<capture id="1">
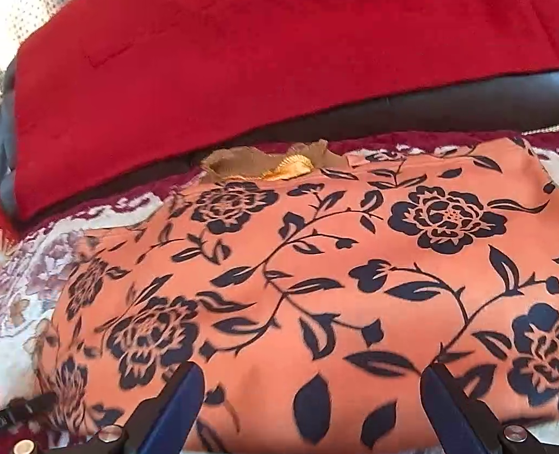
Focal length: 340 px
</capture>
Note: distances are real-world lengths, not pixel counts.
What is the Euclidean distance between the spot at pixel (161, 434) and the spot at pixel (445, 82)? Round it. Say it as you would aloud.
Eighteen inches.
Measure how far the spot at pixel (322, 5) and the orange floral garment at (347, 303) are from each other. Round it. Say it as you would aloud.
Sixteen inches.
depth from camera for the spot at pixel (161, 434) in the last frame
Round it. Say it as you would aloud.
Three inches.
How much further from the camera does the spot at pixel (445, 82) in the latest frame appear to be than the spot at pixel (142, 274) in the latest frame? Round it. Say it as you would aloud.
Five inches.
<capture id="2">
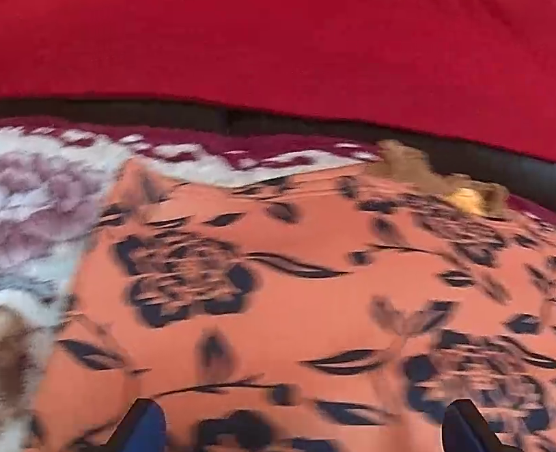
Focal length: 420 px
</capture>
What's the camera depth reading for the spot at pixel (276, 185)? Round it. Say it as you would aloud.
Eleven inches.
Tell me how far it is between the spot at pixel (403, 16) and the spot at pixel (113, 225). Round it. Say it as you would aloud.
Fifteen inches.
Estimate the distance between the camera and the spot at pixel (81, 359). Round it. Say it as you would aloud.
Six inches.
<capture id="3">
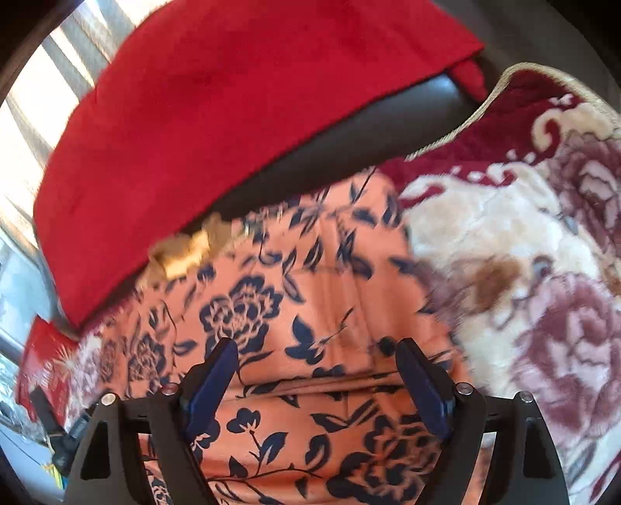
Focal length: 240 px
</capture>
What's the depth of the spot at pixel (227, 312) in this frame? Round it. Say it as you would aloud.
Six inches.
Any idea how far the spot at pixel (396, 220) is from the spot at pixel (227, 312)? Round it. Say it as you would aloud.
Five inches.
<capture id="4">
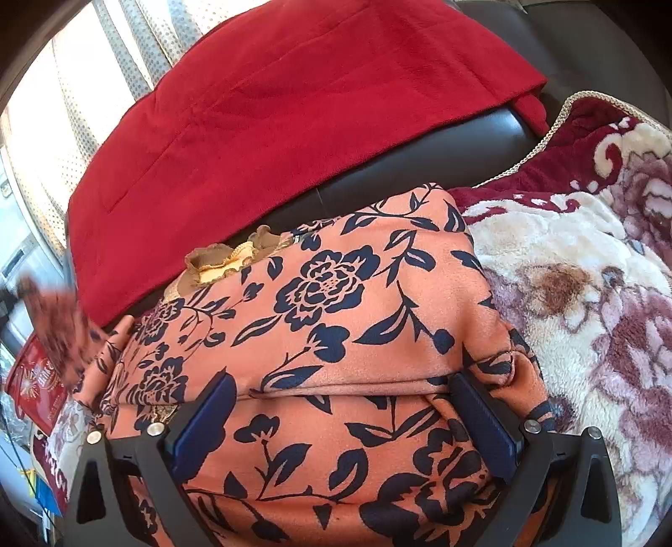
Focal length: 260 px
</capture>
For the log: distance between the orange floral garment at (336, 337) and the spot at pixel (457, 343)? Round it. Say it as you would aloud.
Two inches.
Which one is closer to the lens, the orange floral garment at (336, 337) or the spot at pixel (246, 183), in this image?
The orange floral garment at (336, 337).
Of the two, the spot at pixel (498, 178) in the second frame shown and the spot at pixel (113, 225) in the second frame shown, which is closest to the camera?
The spot at pixel (113, 225) in the second frame shown.
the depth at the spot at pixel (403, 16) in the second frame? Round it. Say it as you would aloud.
Sixteen inches.
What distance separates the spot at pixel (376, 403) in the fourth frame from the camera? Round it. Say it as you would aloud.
Four inches.
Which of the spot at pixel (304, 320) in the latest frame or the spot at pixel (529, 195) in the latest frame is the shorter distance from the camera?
The spot at pixel (304, 320) in the latest frame.
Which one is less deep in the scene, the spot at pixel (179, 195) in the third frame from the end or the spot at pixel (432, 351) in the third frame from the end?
The spot at pixel (432, 351) in the third frame from the end.
